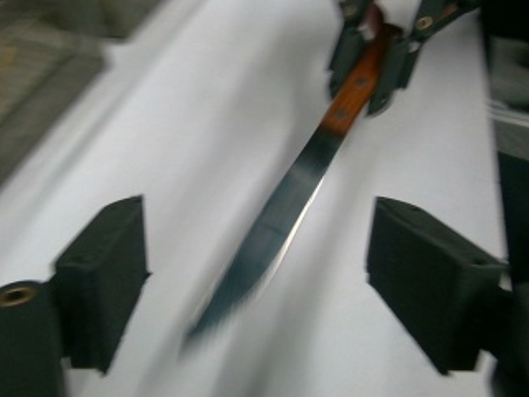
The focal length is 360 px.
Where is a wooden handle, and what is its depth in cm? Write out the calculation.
Pixel: (359, 86)
Opposite edges: (331, 131), (395, 27)
Size in pixels = sqrt((395 - 331)^2 + (131 - 27)^2) = 122 px
True size ≈ 7.1 cm
Distance = focal length * true size / size in pixels = 360 * 7.1 / 122 = 21.0 cm
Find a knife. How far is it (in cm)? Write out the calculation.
Pixel: (263, 247)
Opposite edges: (282, 180), (311, 199)
Size in pixels = sqrt((311 - 282)^2 + (199 - 180)^2) = 35 px
True size ≈ 1.8 cm
Distance = focal length * true size / size in pixels = 360 * 1.8 / 35 = 18.5 cm
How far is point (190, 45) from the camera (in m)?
0.28
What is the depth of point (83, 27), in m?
0.24
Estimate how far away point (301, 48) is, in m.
0.28
